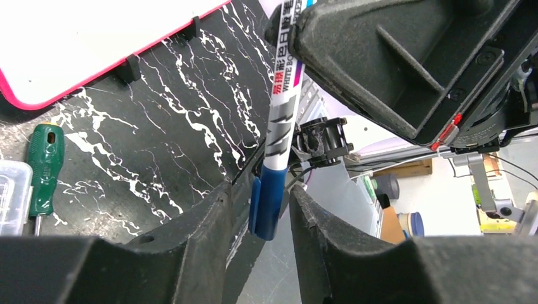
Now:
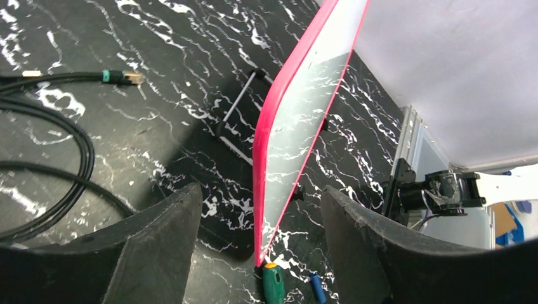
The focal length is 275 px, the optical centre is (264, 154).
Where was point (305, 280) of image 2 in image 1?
[115, 178]
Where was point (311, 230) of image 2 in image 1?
[143, 127]
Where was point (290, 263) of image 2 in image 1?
[95, 148]
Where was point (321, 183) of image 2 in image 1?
[176, 89]
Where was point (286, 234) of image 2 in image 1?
[100, 114]
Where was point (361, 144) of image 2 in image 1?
[244, 80]
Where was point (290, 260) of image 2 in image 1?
[96, 145]
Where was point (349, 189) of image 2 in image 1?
[214, 112]
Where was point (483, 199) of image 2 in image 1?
[351, 145]
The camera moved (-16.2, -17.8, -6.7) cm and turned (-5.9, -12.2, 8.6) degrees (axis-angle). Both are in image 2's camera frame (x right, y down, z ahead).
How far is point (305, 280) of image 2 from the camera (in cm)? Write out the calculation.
In image 1: (115, 178)
Lens distortion: small
Corrected for the turn = (115, 178) rotated by (5.9, 12.2, -8.6) degrees = (187, 165)
Shift in x = 187 - 305 = -118 px
Pixels from centre = 187 - 264 = -77 px
Depth = (focal length * move right - pixels from centre * move ahead) / shift = (275 * (-16.2) - (-77) * (-6.7)) / (-118) = (-4455 - 515.9) / (-118) = -4970.9 / (-118) = 42.1 cm
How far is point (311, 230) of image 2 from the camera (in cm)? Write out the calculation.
In image 1: (143, 127)
Lens distortion: small
Corrected for the turn = (143, 127) rotated by (5.9, 12.2, -8.6) degrees = (202, 114)
Shift in y = 114 - 230 = -116 px
Pixels from centre = 114 - 154 = -40 px
Depth = (focal length * move down - pixels from centre * move ahead) / shift = (275 * (-17.8) - (-40) * (-6.7)) / (-116) = (-4895 - 268) / (-116) = -5163 / (-116) = 44.5 cm
